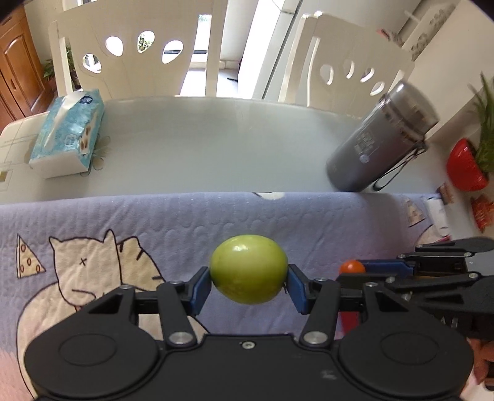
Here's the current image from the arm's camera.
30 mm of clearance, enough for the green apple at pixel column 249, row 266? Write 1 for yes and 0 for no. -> 0
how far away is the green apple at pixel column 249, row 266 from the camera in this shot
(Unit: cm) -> It's roughly 13.2 cm from the lens.
